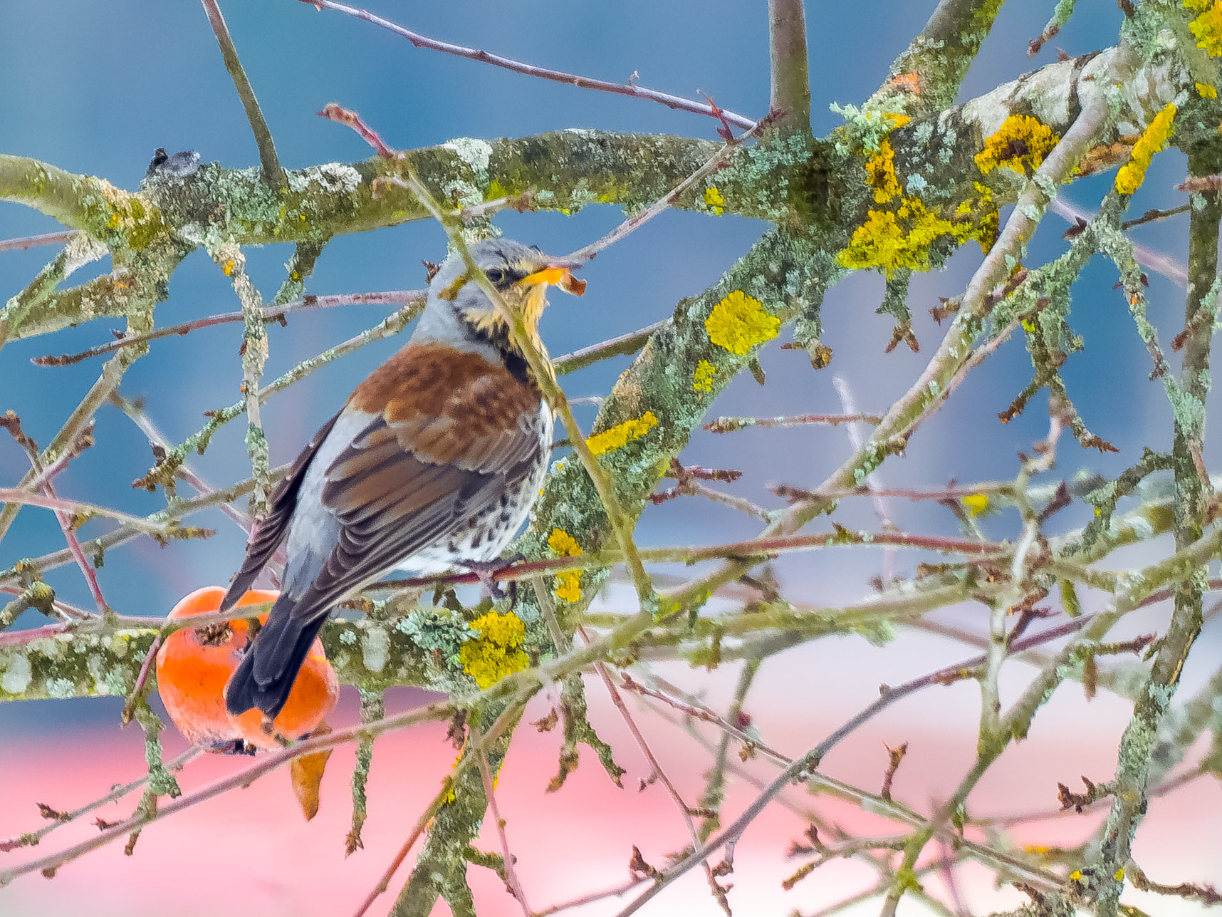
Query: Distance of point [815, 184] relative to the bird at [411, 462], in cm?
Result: 25.9 cm
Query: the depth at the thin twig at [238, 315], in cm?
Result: 60.2 cm
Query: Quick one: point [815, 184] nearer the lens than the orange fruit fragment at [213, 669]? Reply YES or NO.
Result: NO
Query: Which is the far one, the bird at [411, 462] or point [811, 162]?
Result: point [811, 162]
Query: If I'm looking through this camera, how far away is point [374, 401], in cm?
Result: 60.6 cm
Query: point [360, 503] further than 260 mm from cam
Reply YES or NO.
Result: YES
